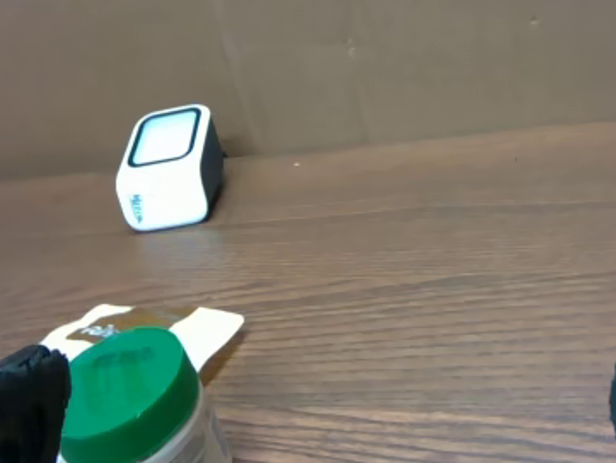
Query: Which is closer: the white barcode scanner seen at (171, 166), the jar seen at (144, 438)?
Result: the jar
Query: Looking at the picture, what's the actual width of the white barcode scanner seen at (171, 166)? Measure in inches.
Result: 4.5 in
